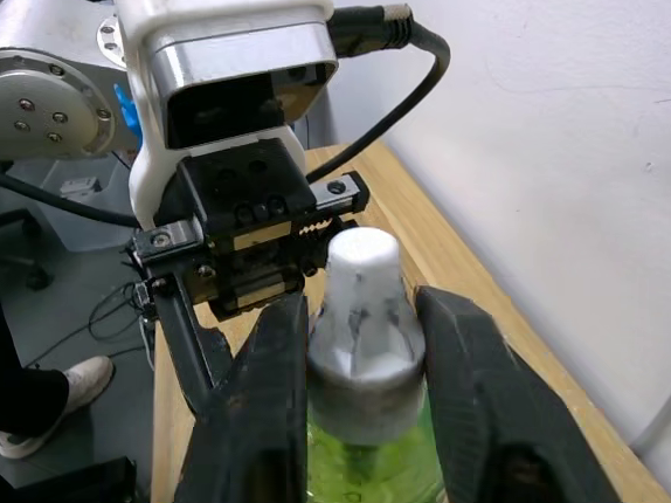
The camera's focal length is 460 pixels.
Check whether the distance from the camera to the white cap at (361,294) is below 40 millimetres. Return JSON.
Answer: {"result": false}
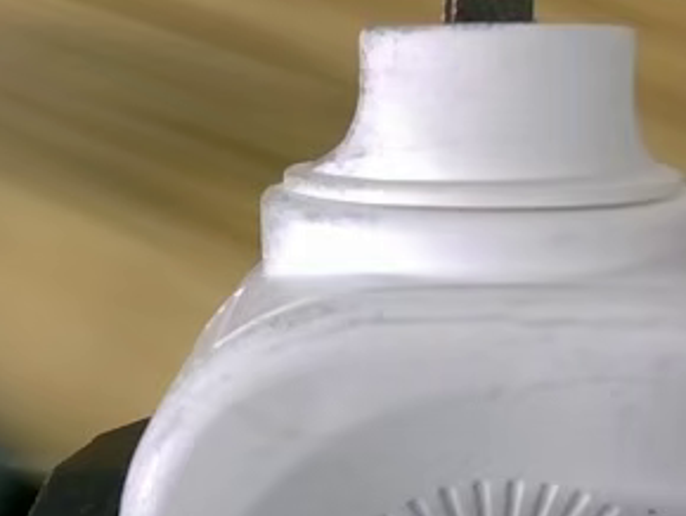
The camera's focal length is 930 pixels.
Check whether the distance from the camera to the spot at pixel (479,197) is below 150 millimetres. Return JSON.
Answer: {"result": true}
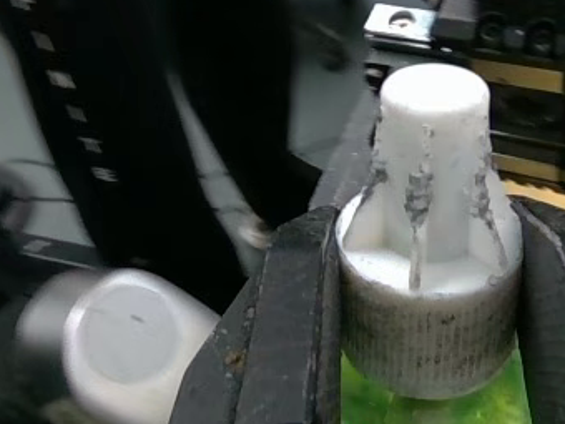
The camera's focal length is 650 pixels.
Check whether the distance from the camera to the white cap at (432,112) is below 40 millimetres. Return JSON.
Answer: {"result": false}
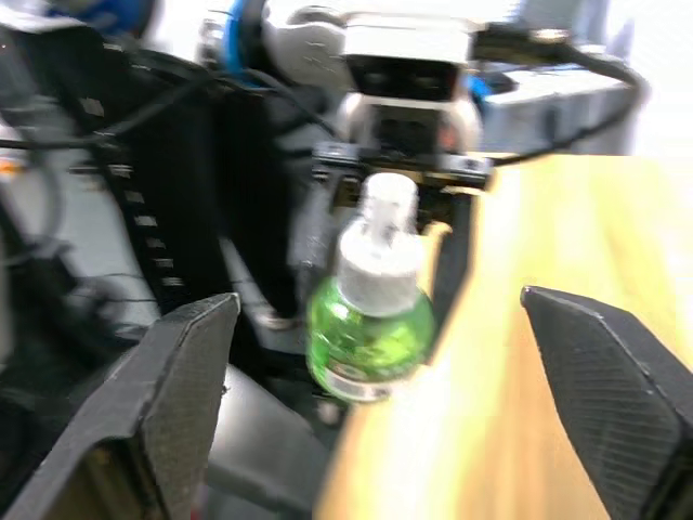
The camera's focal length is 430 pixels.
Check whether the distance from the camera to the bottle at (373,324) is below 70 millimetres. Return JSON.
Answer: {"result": false}
